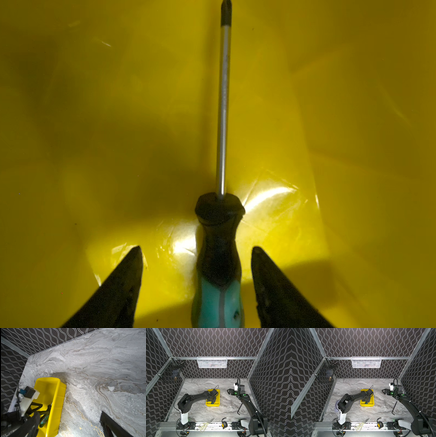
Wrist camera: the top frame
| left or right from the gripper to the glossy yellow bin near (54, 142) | left |
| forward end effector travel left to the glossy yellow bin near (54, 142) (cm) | 4.8 |
